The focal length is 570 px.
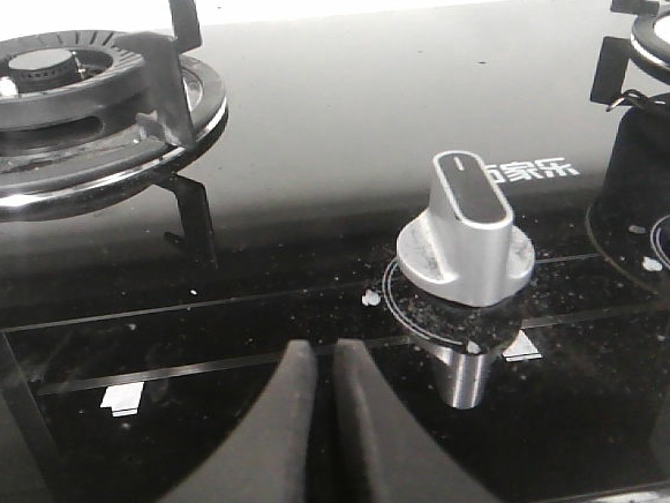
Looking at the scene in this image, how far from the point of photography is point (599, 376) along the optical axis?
0.535ft

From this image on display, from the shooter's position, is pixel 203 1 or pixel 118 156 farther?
pixel 203 1

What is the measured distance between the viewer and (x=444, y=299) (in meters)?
0.18

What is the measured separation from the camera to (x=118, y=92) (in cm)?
27.6

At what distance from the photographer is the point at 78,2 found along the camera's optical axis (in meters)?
0.52

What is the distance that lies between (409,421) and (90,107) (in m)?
0.24

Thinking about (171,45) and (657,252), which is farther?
(171,45)

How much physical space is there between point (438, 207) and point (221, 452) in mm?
119

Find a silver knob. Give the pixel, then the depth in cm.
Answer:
[466,242], 16.1 cm

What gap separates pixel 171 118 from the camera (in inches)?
9.91

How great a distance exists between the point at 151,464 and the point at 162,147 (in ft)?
0.52

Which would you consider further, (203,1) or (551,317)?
(203,1)

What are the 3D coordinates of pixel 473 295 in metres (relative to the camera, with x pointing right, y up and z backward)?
(0.041, -0.013, -0.170)

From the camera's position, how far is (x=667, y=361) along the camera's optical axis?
0.544 feet

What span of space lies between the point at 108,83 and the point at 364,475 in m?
0.25

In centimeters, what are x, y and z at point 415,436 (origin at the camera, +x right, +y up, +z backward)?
(1.1, -2.6, -8.1)

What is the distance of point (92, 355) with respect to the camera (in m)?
0.18

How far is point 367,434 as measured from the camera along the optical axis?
0.08 m
